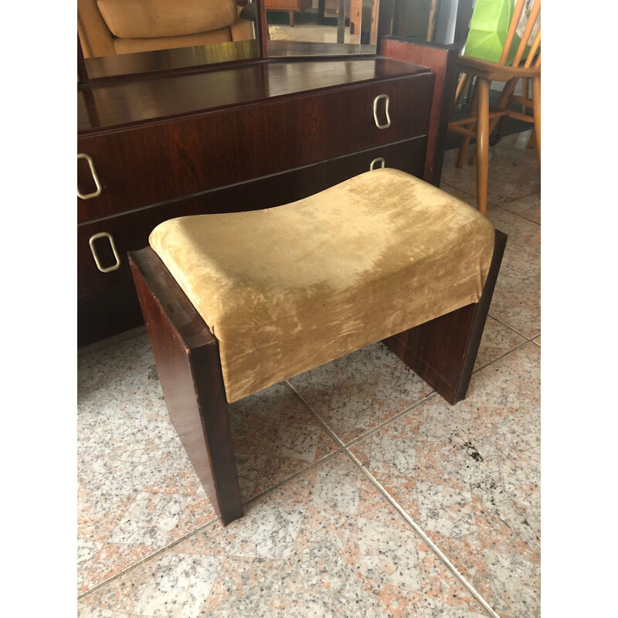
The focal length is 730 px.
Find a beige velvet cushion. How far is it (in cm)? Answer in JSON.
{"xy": [326, 273], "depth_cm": 104.9}
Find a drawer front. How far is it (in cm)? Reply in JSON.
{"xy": [244, 144], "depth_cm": 134.9}
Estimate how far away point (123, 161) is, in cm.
123.8
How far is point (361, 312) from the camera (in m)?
1.067
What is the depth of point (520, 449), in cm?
127.7
